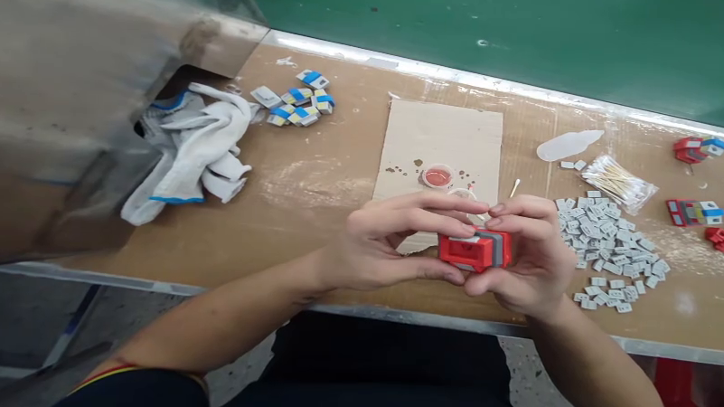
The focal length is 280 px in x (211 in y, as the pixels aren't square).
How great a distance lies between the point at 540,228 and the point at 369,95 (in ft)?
0.999

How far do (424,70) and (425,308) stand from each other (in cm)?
40.3

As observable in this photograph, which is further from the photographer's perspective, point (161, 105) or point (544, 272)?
point (161, 105)

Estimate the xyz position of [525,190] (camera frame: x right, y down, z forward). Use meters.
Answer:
(0.210, -0.017, 0.336)

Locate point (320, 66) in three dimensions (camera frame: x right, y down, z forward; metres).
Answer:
(-0.060, -0.245, 0.370)

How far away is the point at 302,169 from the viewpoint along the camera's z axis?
0.364 metres

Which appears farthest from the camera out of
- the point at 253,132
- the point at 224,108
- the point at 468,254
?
the point at 253,132

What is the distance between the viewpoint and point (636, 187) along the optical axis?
0.306 m

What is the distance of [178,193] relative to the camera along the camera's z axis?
1.042ft

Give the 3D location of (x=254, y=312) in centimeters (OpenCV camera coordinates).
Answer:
(-7.9, 11.1, 28.3)

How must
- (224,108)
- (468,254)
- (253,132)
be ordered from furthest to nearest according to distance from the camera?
(253,132), (224,108), (468,254)

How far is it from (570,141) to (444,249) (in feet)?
0.803

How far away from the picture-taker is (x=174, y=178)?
30.4 cm

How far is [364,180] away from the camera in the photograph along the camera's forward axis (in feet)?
1.170

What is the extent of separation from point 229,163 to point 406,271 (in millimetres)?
255

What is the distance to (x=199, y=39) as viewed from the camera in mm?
299

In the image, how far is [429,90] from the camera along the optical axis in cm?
35.4

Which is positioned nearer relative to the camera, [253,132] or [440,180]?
[440,180]

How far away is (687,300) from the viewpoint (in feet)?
1.040

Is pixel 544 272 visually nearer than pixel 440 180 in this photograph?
Yes

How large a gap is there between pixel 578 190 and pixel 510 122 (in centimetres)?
15.4

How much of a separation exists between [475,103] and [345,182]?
0.227 meters

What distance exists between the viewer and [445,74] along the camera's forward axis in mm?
356
